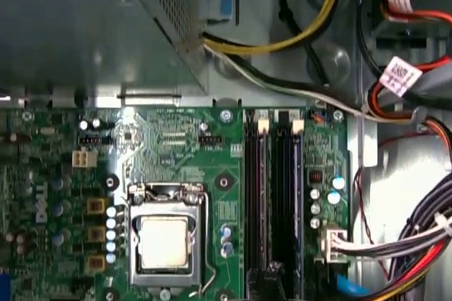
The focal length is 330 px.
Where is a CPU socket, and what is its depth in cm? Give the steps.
Location: (167, 213)
Endpoints: (168, 183), (168, 286)
Size in the image = 286 - 183 = 103 px
Actual size ≈ 6.6 cm
Distance from the camera = focal length * actual size / size in the image = 330 * 6.6 / 103 = 21.1 cm
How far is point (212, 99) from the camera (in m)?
0.225
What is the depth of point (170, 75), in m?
0.171
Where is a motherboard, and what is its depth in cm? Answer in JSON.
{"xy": [134, 215], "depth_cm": 21.0}
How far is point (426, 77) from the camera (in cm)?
14.0
